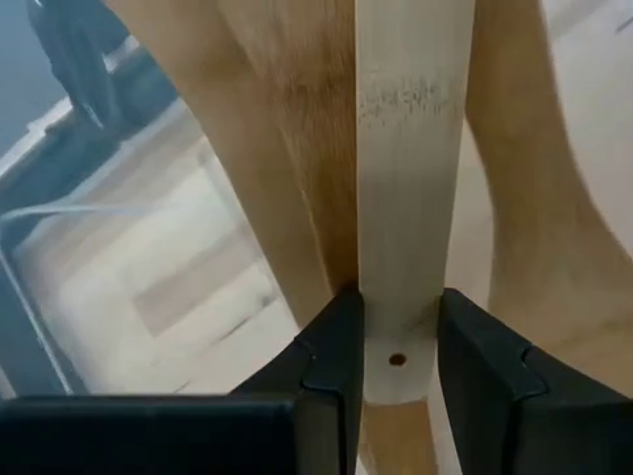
Query: What distance is there between point 388,40 and point 474,321? Measure in centimeters. Use a full sentence.
Result: The actual distance between point 388,40 and point 474,321 is close to 5.9 cm.
Query: Point 388,40 closer than point 190,391? Write 1 for yes and 0 for no.
Result: 1
Query: Let me know whether point 451,36 is farther from the camera than 20 cm. Write 1 for yes and 0 for no.
Result: 0
Query: Straight-line distance, point 451,36 to point 414,273? Measure in centimeters. Use a full sentence.
Result: Point 451,36 and point 414,273 are 5.1 cm apart.
Query: Please compare point 67,136 and point 414,273 and say which is nearer to the camera. Use a full sentence.
Result: Between point 414,273 and point 67,136, the nearer to the camera turns out to be point 414,273.
Query: Any idea how far point 67,136 is from point 400,25? Measure in centimeters. Use a full sentence.
Result: Between point 67,136 and point 400,25, the distance is 22.0 cm.
Query: I'd like the distance from the camera to point 474,321. Measure in centimeters. Use a full sentence.
Result: From where the picture was taken, point 474,321 is about 8.2 cm away.
Query: Estimate depth: point 400,25. Measure in centimeters. Use a full sentence.
Result: Point 400,25 appears at a camera distance of 8.4 cm.
